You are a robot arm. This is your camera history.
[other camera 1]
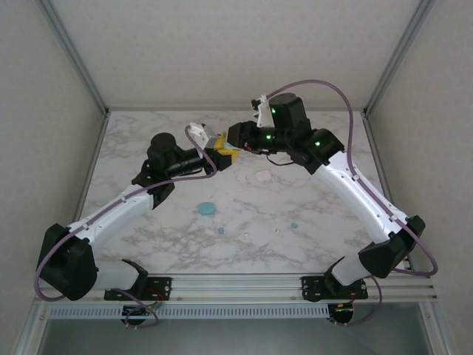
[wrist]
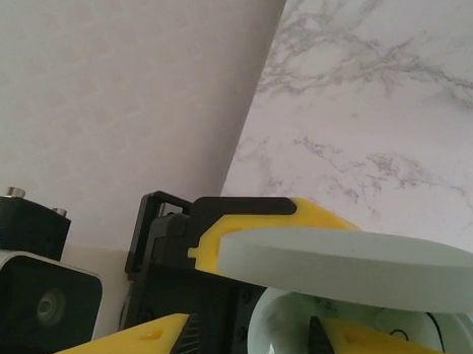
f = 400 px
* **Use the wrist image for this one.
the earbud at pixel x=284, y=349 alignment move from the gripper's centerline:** Right: 7 millimeters and down: 11 millimeters
